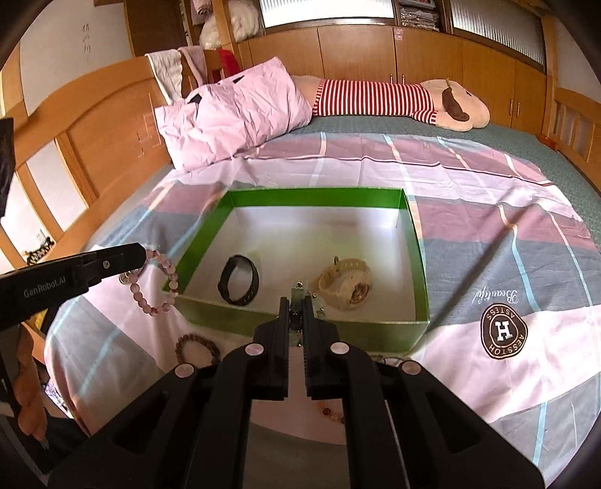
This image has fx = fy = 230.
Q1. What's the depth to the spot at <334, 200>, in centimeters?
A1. 33.9

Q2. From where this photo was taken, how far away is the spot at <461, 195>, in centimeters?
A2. 38.7

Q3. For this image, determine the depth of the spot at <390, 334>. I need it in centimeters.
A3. 18.4

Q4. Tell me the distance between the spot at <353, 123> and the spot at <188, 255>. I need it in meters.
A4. 0.789

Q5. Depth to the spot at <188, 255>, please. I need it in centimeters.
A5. 28.0

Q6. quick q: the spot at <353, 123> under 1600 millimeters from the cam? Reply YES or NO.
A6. YES

